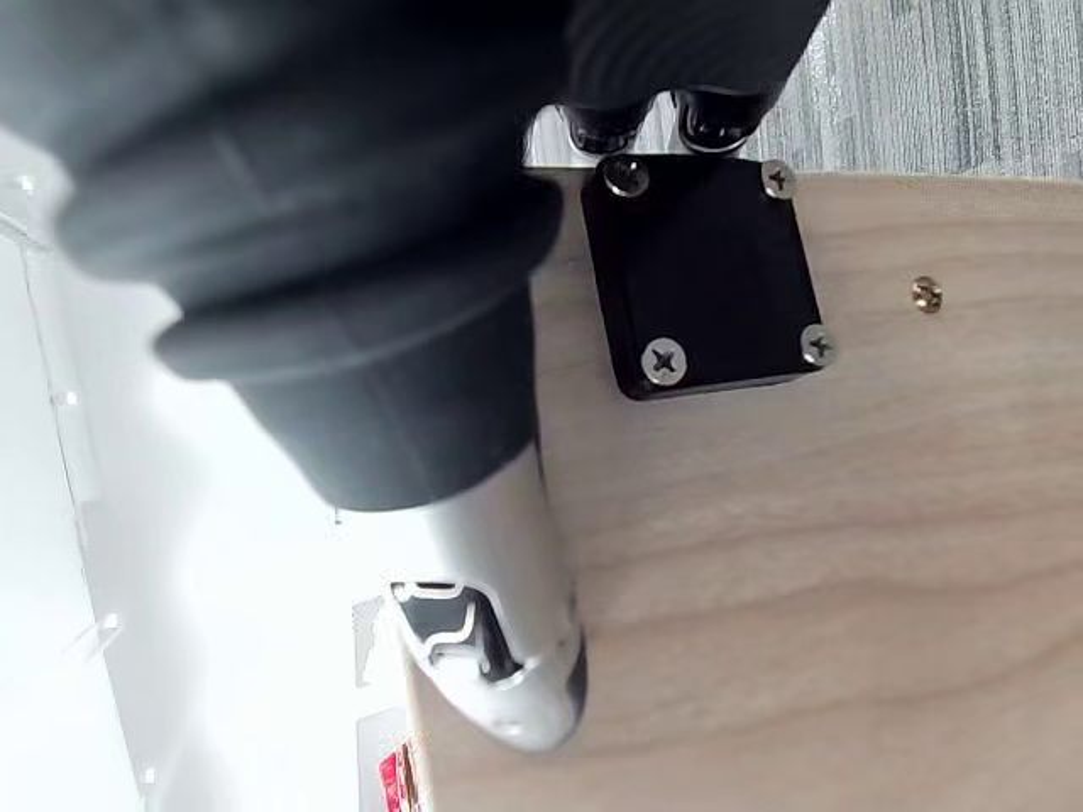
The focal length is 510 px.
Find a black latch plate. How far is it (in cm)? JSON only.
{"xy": [711, 273], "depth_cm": 10.2}
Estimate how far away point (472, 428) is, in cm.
6.2
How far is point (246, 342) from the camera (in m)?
0.049
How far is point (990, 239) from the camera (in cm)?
13.1
